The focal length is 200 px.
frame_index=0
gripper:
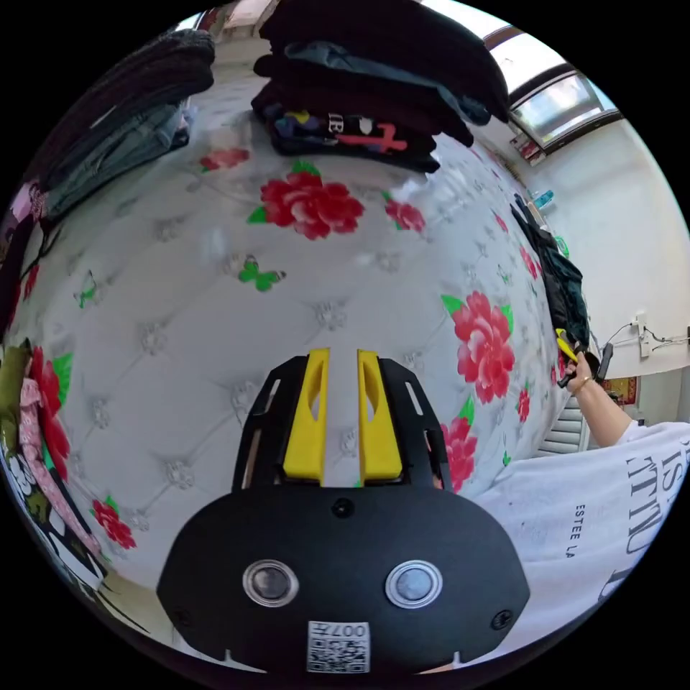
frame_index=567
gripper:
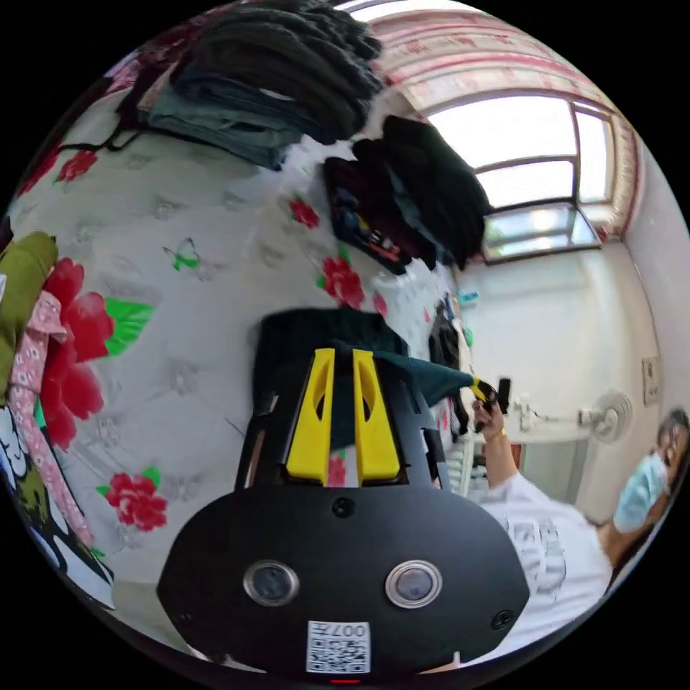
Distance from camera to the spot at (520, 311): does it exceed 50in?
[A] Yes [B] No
A

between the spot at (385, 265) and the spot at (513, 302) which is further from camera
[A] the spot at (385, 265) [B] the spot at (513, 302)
B

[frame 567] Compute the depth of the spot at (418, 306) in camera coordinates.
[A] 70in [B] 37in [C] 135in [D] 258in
B

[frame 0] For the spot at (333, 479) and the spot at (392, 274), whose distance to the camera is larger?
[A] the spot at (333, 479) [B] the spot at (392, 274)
B

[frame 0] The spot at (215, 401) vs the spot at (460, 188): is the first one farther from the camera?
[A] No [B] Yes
A

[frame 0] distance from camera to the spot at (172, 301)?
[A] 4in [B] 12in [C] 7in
C

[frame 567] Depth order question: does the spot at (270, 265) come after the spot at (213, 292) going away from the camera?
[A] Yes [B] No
A

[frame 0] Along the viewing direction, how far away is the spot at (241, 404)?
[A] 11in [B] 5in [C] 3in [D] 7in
D

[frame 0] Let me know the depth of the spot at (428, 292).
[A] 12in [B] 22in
A

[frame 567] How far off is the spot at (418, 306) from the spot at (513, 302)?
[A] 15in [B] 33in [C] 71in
C

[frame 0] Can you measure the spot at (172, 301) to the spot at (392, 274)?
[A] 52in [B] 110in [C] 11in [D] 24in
C

